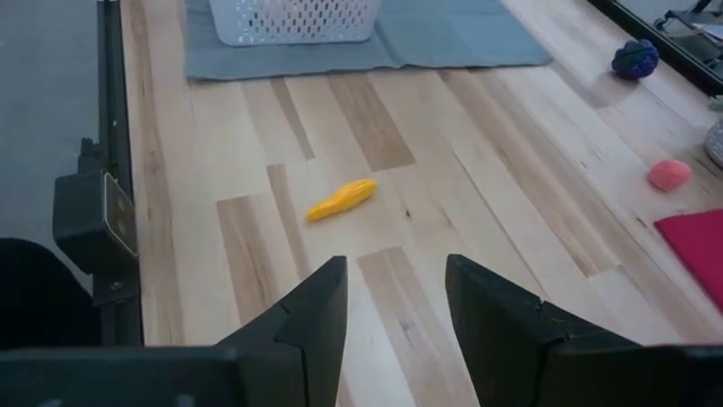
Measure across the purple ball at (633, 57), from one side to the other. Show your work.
Physical span ≈ 5.1 cm
Opposite edges: (623, 46), (648, 75)
Span in pixels = √((648 − 623)² + (75 − 46)²) = 38 px
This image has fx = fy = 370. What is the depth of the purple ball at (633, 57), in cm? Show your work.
Depth = focal length × physical span / span in pixels = 370 × 5.1 / 38 = 49.7 cm
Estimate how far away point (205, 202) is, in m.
0.274
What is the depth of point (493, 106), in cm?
40.9
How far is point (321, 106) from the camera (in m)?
0.357
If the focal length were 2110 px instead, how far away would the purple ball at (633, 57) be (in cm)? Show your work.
Depth = focal length × physical span / span in pixels = 2110 × 5.1 / 38 = 283.2 cm
